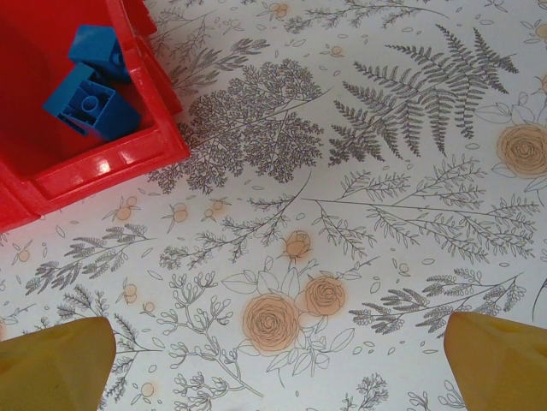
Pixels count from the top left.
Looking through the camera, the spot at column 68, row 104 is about 24.3 cm away.
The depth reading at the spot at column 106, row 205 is 26.8 cm.
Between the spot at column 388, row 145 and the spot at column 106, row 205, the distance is 22.6 cm.
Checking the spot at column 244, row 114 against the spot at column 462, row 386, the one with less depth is the spot at column 462, row 386.
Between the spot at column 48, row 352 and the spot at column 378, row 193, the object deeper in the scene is the spot at column 378, row 193.
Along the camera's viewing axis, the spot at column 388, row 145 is 24.7 cm out.
